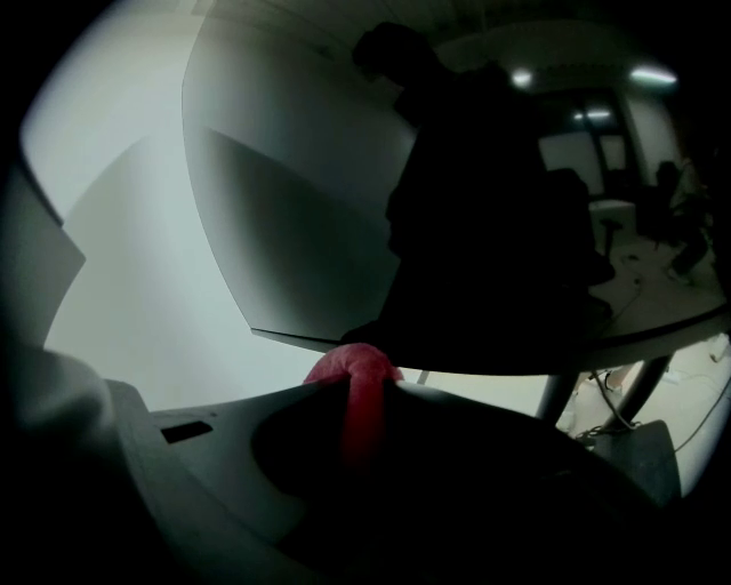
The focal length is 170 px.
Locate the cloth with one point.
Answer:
[358,378]

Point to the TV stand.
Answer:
(649,384)

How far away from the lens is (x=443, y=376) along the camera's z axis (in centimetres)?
108.8
